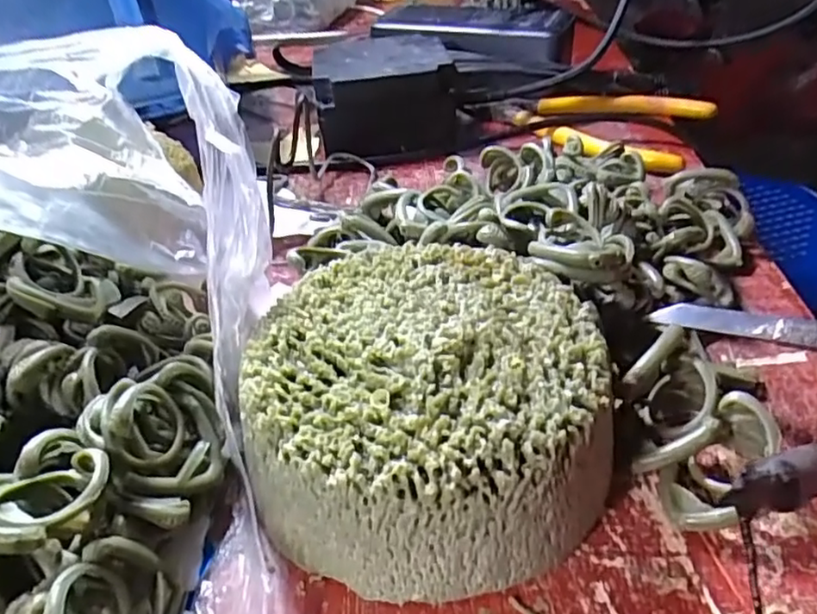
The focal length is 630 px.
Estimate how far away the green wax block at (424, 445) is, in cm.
18.3
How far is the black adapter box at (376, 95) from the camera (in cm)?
37.7
